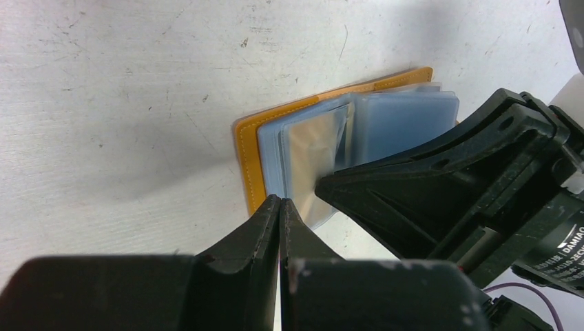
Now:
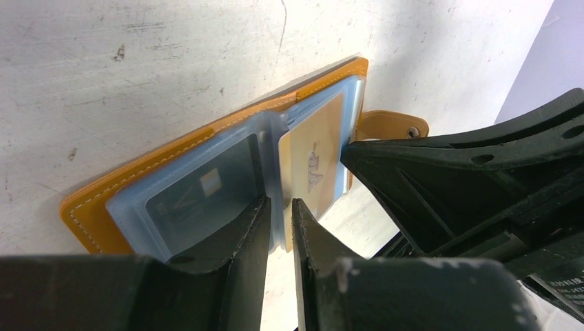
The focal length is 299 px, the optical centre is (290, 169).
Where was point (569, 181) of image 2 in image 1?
moved
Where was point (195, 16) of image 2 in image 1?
[290, 28]
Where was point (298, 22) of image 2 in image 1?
[355, 42]
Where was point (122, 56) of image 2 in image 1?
[245, 44]
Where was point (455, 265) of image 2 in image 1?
on the gripper
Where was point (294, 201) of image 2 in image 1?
moved
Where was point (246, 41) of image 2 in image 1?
[318, 49]
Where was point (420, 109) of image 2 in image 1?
hidden
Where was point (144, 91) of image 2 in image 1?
[251, 68]
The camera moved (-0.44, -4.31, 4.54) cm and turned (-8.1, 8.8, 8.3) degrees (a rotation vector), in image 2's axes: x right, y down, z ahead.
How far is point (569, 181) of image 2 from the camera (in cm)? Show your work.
Same point in image 1: it moved, so can't triangulate
Depth by eye ~ 11.6 cm
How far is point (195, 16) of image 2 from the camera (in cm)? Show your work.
Same point in image 1: (290, 28)
Lens distortion: small
Without the rotation = (290, 28) rotated by (8.1, -8.8, -8.3) degrees = (216, -26)
Parallax in y = -26 - 16 = -42 px
Pixels from centre = -26 - 169 = -195 px
Depth = (focal length * move down - pixels from centre * move ahead) / parallax = (299 * (-4.31) - (-195) * 4.54) / (-42) = (-1288.69 - (-885.3)) / (-42) = -403.39 / (-42) = 9.6 cm
